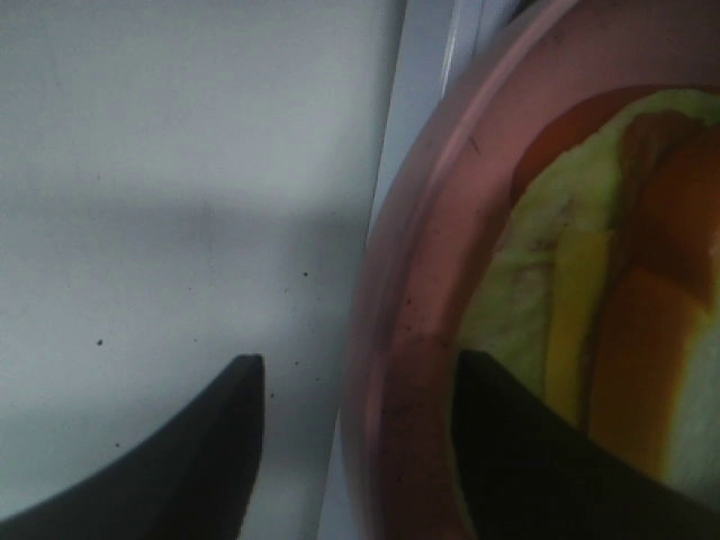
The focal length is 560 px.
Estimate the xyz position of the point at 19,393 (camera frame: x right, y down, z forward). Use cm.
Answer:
(-10.1, 4.3, 16.9)

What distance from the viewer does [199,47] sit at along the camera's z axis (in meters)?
0.17

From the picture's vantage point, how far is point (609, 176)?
0.470 ft

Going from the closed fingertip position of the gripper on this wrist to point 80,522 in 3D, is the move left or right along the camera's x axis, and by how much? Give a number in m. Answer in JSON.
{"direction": "left", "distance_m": 0.031}

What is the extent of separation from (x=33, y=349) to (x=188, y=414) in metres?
0.10

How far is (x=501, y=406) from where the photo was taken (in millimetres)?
94

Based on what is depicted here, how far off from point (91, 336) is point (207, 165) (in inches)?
2.49

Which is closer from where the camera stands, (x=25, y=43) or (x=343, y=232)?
(x=25, y=43)

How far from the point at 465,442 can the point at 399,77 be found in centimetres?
10.4

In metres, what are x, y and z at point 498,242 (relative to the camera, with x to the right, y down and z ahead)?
(0.036, -0.002, 0.145)

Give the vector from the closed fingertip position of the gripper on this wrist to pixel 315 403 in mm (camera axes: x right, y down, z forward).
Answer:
(-17, 26, 89)

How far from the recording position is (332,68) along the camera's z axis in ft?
0.60

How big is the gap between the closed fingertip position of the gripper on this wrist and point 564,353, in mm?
57

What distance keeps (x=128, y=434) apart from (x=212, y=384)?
0.10 m

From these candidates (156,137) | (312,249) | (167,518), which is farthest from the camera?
(312,249)

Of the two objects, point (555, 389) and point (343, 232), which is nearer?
point (555, 389)

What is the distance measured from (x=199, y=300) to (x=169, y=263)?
0.053 ft

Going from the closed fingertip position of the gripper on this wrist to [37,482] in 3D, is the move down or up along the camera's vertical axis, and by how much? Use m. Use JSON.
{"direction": "down", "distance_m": 0.042}

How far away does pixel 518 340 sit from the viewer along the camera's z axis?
0.15 meters

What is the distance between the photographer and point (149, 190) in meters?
0.17

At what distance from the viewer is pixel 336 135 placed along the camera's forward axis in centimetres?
18.9

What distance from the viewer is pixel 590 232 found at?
143mm

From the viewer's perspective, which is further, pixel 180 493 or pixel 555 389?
pixel 555 389

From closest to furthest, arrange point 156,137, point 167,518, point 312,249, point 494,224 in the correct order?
point 167,518
point 494,224
point 156,137
point 312,249

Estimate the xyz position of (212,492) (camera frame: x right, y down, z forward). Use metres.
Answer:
(-0.021, 0.035, 0.081)

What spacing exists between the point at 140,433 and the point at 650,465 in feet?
0.49

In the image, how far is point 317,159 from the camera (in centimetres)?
18.8
